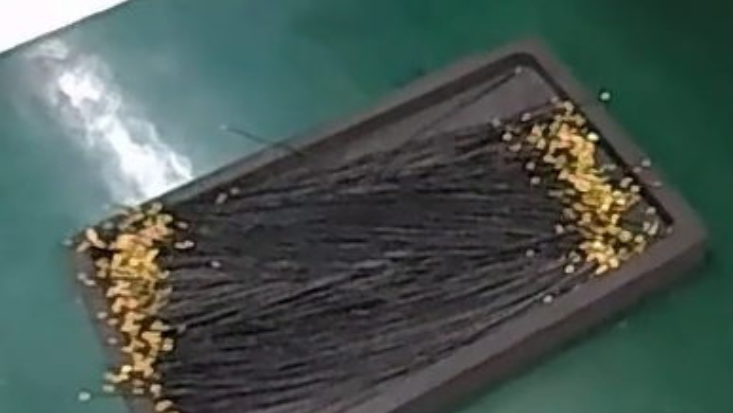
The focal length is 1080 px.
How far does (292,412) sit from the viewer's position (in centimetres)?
44.9

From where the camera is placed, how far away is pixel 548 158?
491mm

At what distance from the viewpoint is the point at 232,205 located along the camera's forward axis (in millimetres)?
512

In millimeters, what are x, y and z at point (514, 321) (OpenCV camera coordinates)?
(62, 48, 449)

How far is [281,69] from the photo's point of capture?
601 mm

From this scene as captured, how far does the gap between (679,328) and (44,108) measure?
34.5cm

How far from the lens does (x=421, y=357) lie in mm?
449

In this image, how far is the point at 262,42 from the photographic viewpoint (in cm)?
61.3

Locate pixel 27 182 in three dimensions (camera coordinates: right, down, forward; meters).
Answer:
(-0.162, -0.011, 0.564)

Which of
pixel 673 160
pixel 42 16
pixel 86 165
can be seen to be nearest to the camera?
pixel 673 160

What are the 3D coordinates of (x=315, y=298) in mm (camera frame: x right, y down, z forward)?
(-21, 40, 476)

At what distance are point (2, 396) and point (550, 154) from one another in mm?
258

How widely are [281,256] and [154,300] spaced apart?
56 millimetres

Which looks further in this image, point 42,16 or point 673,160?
point 42,16

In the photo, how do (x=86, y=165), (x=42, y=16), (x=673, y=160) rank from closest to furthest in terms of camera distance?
(x=673, y=160) → (x=86, y=165) → (x=42, y=16)

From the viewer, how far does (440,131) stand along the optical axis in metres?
0.525

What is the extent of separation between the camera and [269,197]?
514mm

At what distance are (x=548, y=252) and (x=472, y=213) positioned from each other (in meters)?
0.041

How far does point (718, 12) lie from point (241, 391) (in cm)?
32.4

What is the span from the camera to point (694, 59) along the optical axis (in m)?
0.550

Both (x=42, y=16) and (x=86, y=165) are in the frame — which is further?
(x=42, y=16)

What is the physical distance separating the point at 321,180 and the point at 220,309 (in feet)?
0.259
